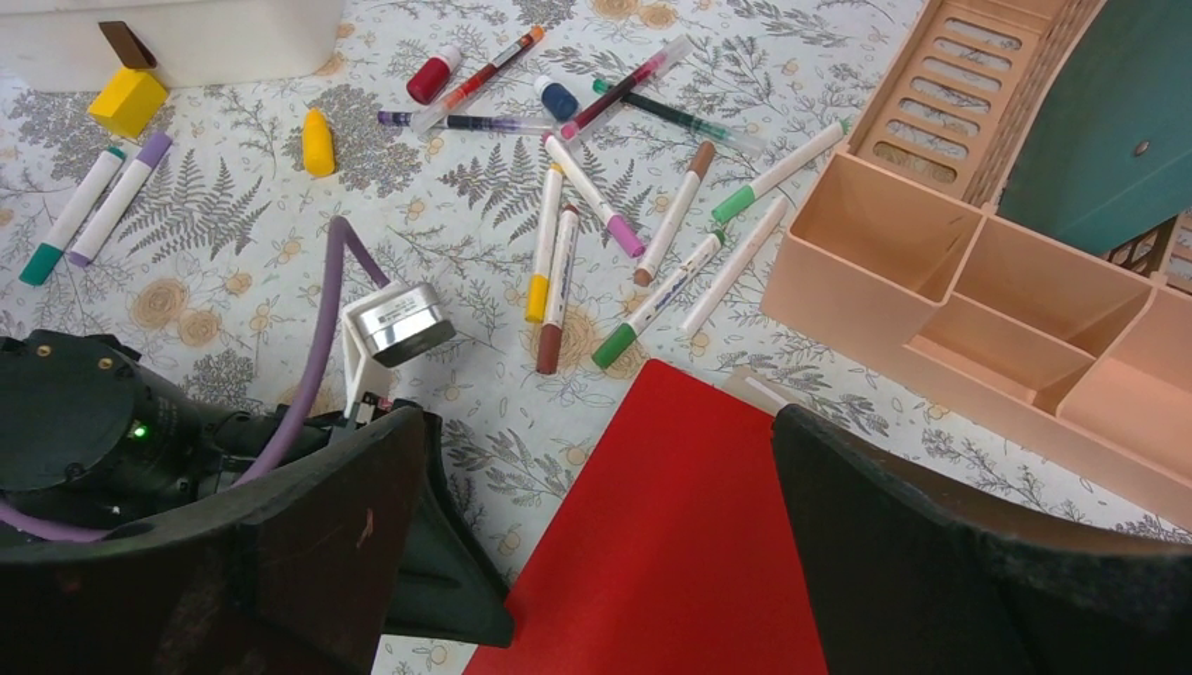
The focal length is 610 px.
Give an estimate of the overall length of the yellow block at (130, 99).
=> Looks like 5.4 centimeters.
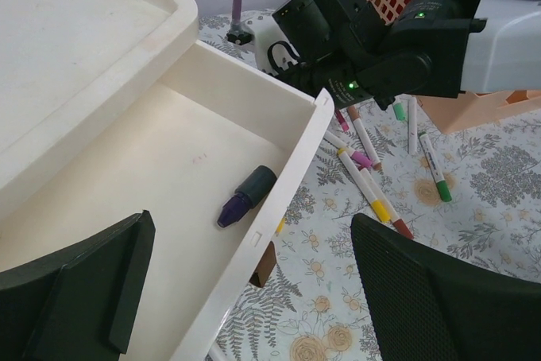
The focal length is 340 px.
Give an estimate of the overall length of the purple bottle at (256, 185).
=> Looks like 5.9 centimeters.
